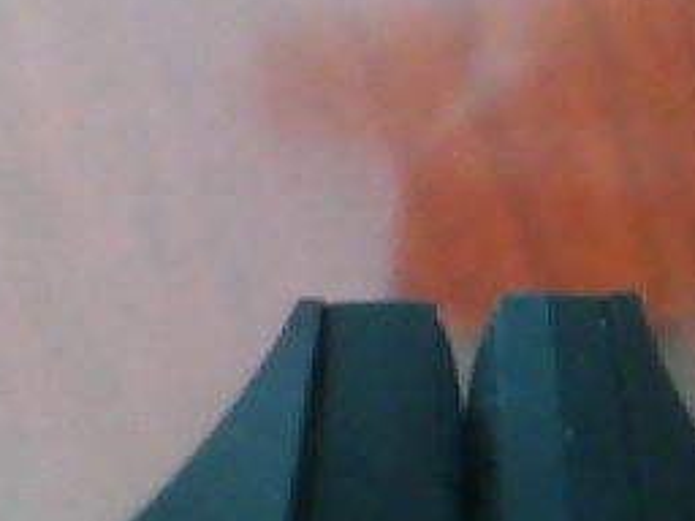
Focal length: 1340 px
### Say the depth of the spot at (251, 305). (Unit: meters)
approximately 0.15 m

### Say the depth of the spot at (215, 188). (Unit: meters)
approximately 0.15 m

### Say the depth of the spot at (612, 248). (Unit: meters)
approximately 0.14 m

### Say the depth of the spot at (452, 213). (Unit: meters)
approximately 0.14 m

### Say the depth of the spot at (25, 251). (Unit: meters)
approximately 0.15 m

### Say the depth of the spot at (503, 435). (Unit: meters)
approximately 0.09 m

